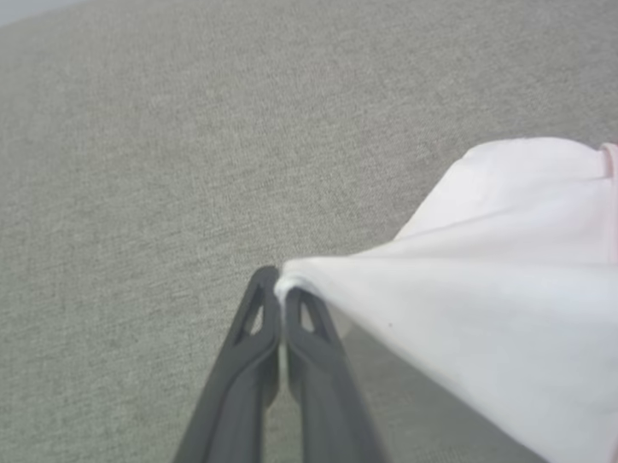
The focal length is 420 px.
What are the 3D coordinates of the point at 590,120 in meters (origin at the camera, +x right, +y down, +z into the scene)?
(0.124, -0.049, 0.184)

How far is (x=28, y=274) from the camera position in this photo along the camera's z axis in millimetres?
178

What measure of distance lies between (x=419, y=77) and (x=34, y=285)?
0.665 ft

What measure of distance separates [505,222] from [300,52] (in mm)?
154

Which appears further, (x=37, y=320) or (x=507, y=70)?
(x=507, y=70)

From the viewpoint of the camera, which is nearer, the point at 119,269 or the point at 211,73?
the point at 119,269

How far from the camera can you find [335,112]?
0.206 m

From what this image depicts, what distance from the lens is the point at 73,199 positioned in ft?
0.652

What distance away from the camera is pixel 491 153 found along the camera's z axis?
16.3 cm

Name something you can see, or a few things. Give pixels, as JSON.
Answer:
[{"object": "white sleeve", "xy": [527, 312]}]

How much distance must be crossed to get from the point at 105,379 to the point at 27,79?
226 mm

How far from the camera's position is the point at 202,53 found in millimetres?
253

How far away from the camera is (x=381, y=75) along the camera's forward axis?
0.711 ft

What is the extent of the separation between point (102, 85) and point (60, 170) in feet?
0.221

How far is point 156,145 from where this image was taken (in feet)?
0.691

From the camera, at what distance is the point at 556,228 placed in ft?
0.464

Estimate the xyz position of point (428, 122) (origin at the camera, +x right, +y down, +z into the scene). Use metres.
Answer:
(0.056, -0.050, 0.195)

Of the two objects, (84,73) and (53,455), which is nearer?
(53,455)
